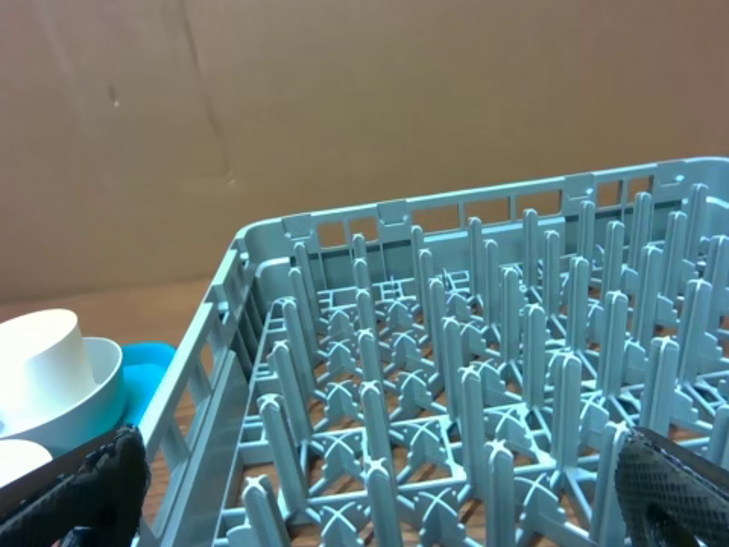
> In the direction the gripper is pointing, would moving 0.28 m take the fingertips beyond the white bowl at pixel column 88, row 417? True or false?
true
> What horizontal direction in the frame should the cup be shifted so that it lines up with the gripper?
right
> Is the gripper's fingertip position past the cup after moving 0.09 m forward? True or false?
false
